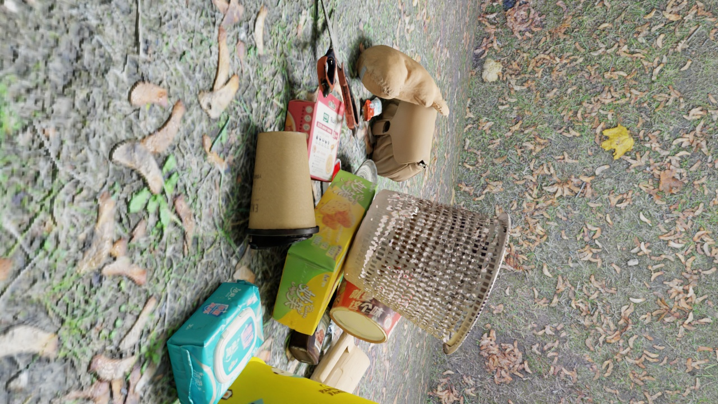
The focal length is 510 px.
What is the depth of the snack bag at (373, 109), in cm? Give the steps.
Opposite edges: (374, 95), (364, 121)
Real span: about 5.7 cm
Span in pixels = sqrt((374 - 364)^2 + (121 - 95)^2) = 28 px
Distance from the camera = focal length * real span / span in pixels = 510 * 5.7 / 28 = 103.8 cm
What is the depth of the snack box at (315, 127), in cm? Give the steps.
Opposite edges: (321, 90), (309, 175)
Real span: about 12.6 cm
Span in pixels = sqrt((321 - 309)^2 + (175 - 90)^2) = 86 px
Distance from the camera = focal length * real span / span in pixels = 510 * 12.6 / 86 = 74.7 cm
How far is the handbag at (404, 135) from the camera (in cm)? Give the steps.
Opposite edges: (402, 100), (402, 181)
Real span: about 17.6 cm
Span in pixels = 181 - 100 = 81 px
Distance from the camera = focal length * real span / span in pixels = 510 * 17.6 / 81 = 110.8 cm
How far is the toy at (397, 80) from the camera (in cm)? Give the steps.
Opposite edges: (356, 66), (441, 92)
Real span: about 17.4 cm
Span in pixels = sqrt((441 - 356)^2 + (92 - 66)^2) = 89 px
Distance from the camera = focal length * real span / span in pixels = 510 * 17.4 / 89 = 99.7 cm
